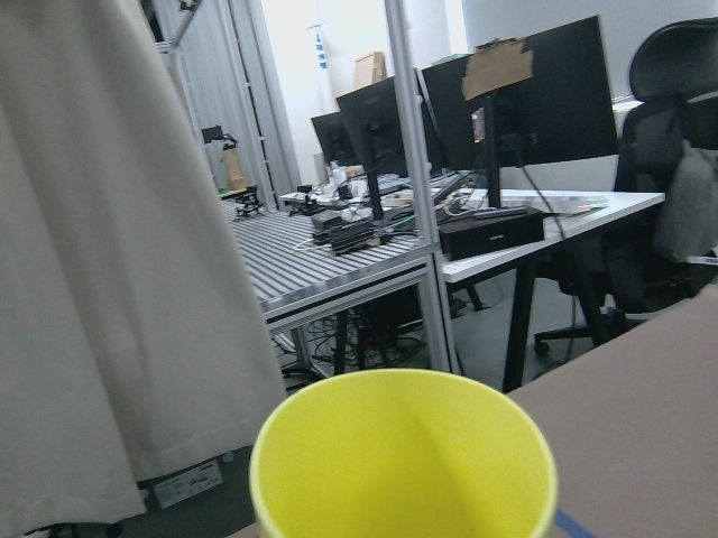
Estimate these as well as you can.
| sensor-to-point column 586, row 363 distance | 462 millimeters |
| point column 295, row 415 distance from viewpoint | 146 millimeters |
| sensor-to-point column 479, row 241 distance | 1201 millimeters |
| point column 586, row 363 to point column 479, row 241 dist | 757 millimeters |
| point column 687, row 442 vs point column 3, row 94 farther | Point column 3, row 94 |
| distance camera to point column 315, row 294 | 997 millimeters |
| point column 390, row 250 / point column 315, row 294 distance | 216 millimeters |
